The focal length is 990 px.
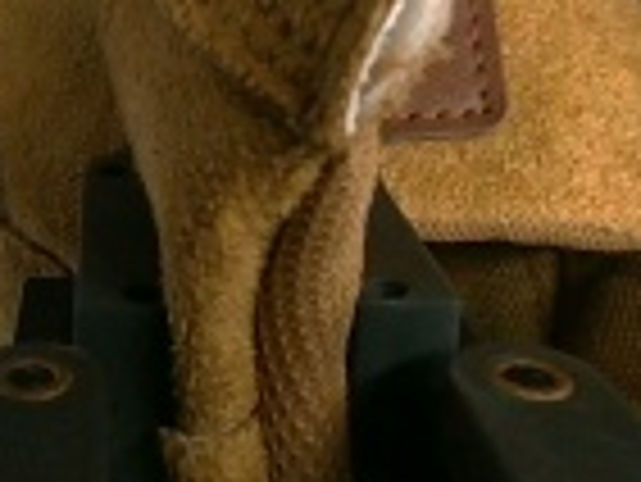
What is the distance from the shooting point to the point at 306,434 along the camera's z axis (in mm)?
81

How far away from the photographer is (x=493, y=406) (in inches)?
3.01

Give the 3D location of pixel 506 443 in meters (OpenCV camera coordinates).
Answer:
(0.012, 0.014, 0.072)

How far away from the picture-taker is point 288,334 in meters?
0.079

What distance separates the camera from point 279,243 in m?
0.077

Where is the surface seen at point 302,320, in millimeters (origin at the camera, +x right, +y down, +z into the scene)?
(-2, 6, 79)

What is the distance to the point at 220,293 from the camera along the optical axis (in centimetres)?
7.7

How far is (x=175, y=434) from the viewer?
81mm

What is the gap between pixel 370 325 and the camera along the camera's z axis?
82 millimetres

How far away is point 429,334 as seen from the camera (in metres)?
0.083

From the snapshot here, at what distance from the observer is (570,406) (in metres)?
0.077
